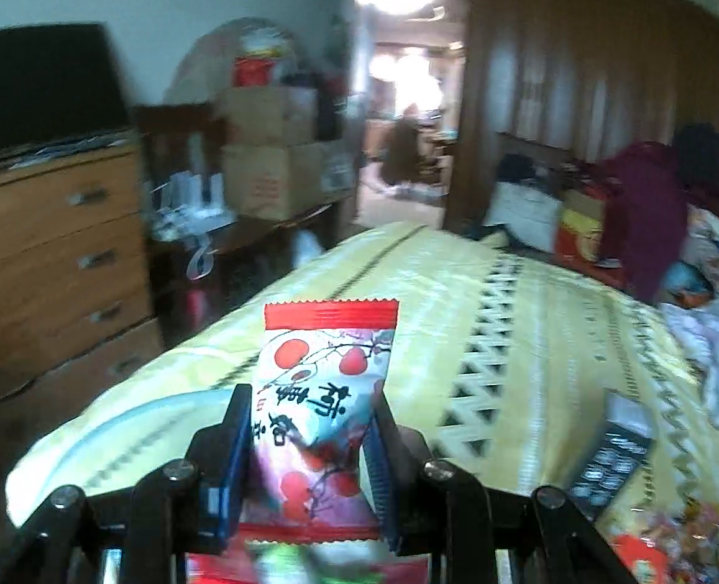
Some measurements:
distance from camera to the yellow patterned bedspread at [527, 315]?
883 millimetres.
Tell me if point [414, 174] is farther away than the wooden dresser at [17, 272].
Yep.
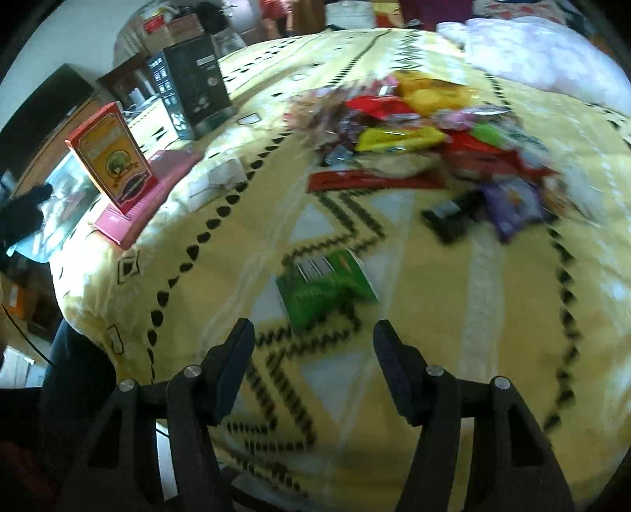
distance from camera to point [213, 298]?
172 millimetres.
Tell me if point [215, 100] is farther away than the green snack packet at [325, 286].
Yep.
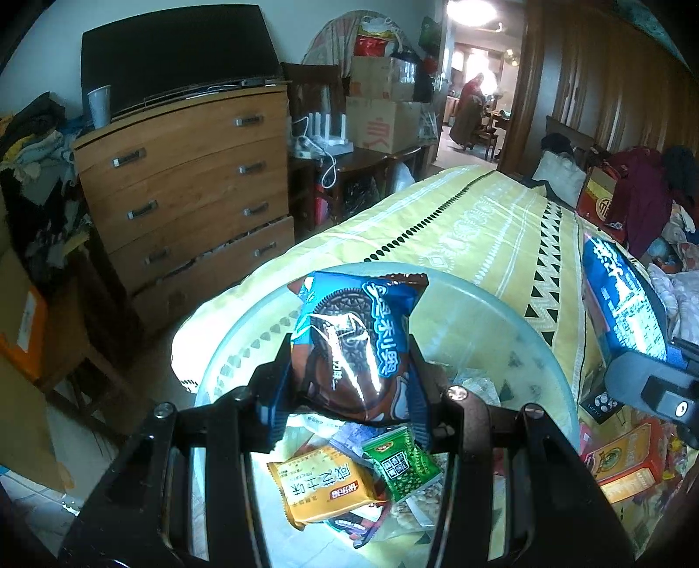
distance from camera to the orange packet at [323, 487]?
169 millimetres.
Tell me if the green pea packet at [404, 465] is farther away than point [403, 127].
Nope.
